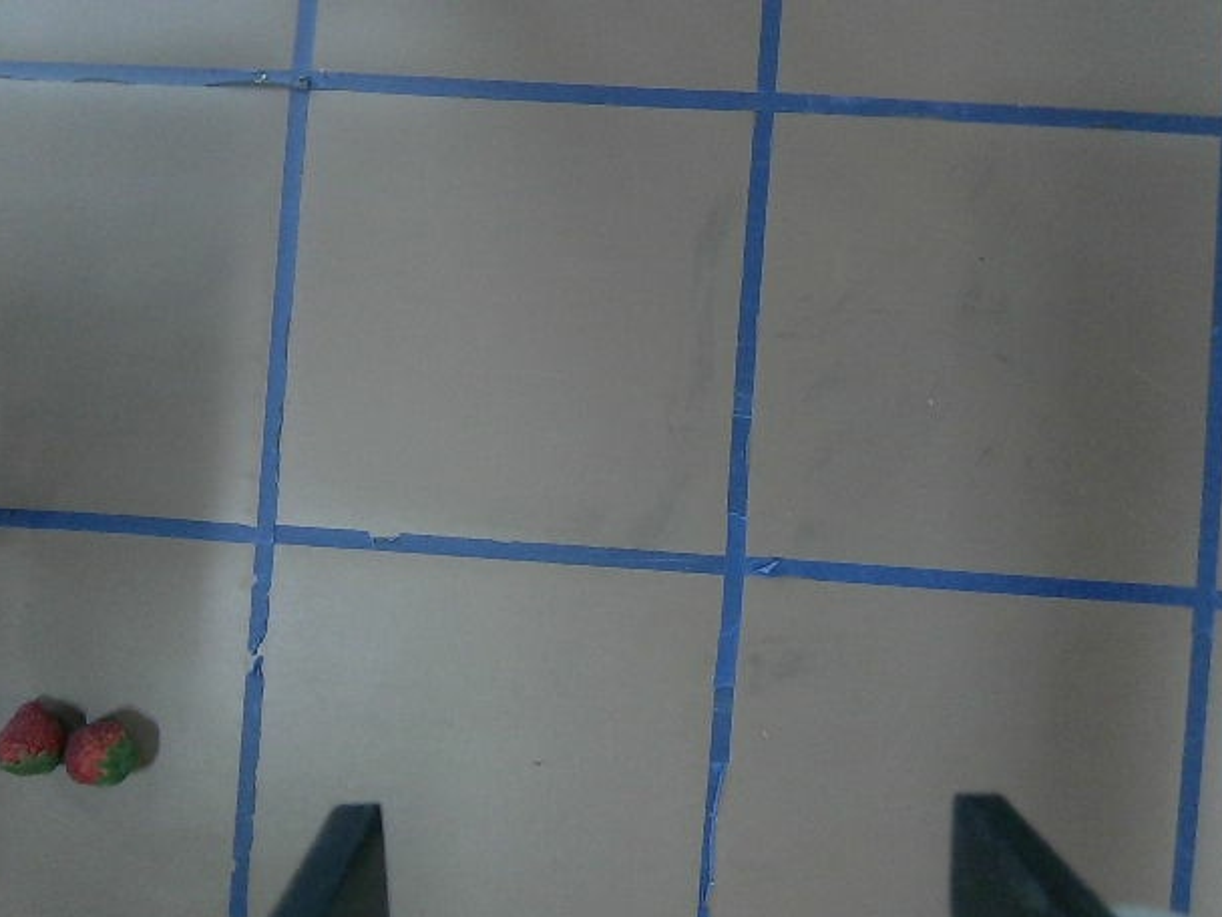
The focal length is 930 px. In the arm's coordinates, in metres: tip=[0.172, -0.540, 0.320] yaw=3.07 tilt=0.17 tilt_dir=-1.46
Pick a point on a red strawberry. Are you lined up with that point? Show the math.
Red strawberry: pixel (33, 739)
Spot straight below the gripper: (643, 639)
Error right in the picture ≈ -0.308 m
Error up in the picture ≈ -0.044 m
Picture right, in the arm's axes = (cos(yaw), sin(yaw)) = (cos(3.07), sin(3.07)) = (-0.997, 0.072)
Picture up, in the arm's axes = (-sin(yaw), cos(yaw)) = (-0.072, -0.997)
Move = error right * picture right + error up * picture up = -0.308 * (-0.997, 0.072) + (-0.044) * (-0.072, -0.997) = (0.310, 0.022) m
Target = tip + move = (0.172, -0.540) + (0.310, 0.022) = (0.482, -0.518) m
Distance to move = sqrt(0.310^2 + 0.022^2) = 0.311 m
Lined up (within 0.02 m)? 0.311 >= 0.02, so no
